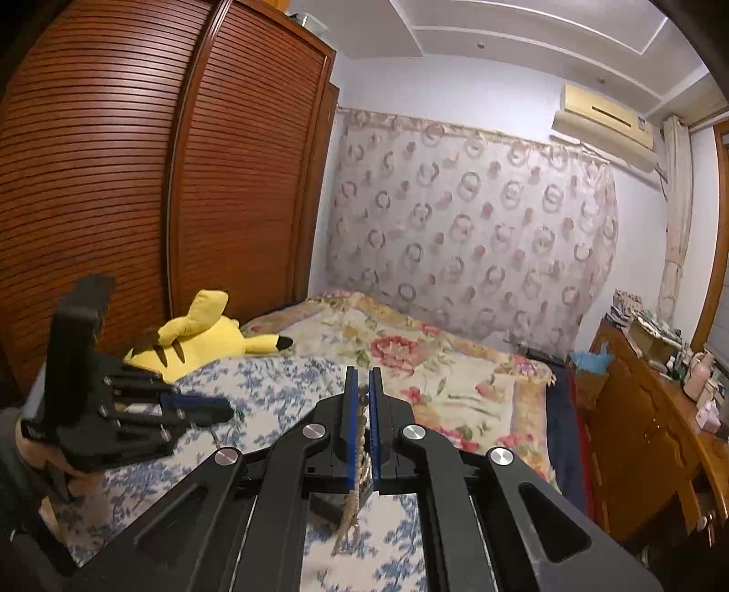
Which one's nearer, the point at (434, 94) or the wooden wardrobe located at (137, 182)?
The wooden wardrobe located at (137, 182)
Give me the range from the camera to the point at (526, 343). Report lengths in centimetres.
189.0 centimetres
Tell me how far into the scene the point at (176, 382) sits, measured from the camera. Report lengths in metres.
0.425 metres
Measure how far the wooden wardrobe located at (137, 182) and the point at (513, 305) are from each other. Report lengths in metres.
2.264 metres
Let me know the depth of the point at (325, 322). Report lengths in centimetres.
131.3 centimetres
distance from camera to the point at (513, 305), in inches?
74.3 inches
